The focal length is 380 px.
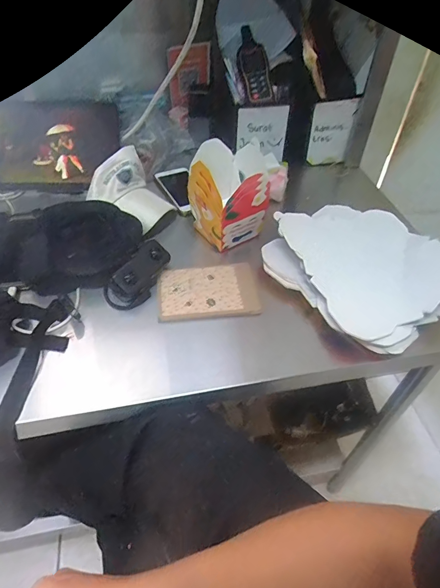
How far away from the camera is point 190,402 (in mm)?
469

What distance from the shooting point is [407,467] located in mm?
1397

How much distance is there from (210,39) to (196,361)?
2.424ft

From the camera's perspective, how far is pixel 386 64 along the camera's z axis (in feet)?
2.510

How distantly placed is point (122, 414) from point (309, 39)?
2.527 ft

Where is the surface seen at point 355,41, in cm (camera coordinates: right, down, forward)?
(31.2, -58.1, 86.6)

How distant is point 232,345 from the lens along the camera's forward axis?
0.543 metres

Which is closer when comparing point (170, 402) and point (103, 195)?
point (170, 402)

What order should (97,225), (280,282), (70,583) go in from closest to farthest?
1. (70,583)
2. (280,282)
3. (97,225)

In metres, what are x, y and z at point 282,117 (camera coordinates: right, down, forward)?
(0.131, -0.373, 0.794)

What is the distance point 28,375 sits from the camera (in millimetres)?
487

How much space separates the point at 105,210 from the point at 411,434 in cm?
132.3

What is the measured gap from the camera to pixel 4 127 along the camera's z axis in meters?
0.745

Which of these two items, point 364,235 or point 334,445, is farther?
point 334,445

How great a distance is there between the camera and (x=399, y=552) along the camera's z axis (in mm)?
324

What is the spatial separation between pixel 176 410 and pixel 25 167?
2.014ft

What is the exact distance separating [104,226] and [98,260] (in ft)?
0.225

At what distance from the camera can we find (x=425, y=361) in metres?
0.545

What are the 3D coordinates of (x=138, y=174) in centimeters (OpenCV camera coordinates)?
(-15.7, -22.9, 72.4)

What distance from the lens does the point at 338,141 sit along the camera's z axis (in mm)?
890

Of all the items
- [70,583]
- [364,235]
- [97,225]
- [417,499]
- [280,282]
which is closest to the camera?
[70,583]

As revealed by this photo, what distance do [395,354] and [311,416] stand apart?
0.638 metres

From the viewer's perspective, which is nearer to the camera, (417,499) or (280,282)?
(280,282)
